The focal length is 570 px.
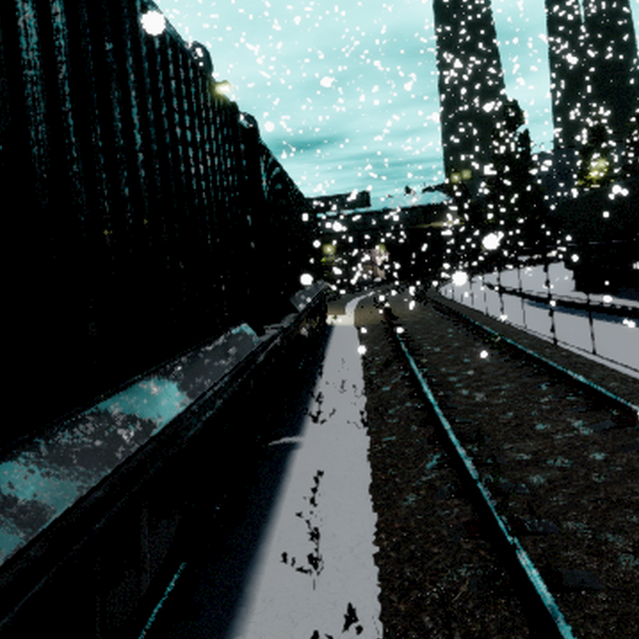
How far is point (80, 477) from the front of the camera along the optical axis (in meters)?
2.11

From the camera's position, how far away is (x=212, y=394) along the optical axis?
144 inches

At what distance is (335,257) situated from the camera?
65.3m

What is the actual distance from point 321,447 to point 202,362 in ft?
11.2

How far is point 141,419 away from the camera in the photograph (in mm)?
2736

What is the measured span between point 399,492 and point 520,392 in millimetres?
3657

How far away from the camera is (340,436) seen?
7.44 meters

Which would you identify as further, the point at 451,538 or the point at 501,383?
the point at 501,383

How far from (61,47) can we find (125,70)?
0.78m

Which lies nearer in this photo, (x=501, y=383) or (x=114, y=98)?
(x=114, y=98)

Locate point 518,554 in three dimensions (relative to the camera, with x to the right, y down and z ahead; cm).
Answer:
(126, 146, 377)

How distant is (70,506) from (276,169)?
27.1 feet

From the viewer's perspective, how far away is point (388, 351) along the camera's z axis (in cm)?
1320

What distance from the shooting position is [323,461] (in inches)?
256

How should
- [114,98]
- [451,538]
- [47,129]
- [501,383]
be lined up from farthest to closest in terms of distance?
[501,383] → [451,538] → [114,98] → [47,129]

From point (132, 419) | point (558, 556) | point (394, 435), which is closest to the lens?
point (132, 419)

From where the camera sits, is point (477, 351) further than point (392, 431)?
Yes

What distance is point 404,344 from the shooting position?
13744mm

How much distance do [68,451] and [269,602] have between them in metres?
2.29

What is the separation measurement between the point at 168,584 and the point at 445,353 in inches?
362

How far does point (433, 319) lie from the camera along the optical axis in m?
18.5

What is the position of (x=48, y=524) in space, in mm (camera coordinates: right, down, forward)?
(-836, 624, 1840)

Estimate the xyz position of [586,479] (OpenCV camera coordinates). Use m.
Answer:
(2.40, 1.41, 5.29)
